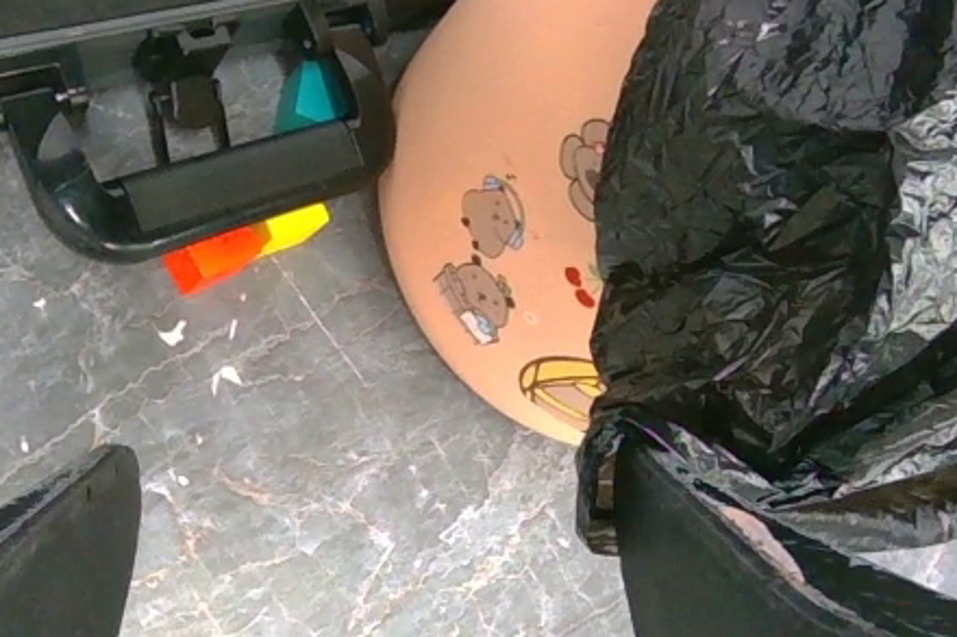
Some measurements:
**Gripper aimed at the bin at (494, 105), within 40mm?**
no

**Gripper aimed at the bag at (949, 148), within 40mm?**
no

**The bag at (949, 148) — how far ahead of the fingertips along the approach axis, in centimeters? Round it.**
3cm

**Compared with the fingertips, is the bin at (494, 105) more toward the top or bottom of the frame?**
top

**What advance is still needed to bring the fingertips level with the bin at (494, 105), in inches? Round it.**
6in

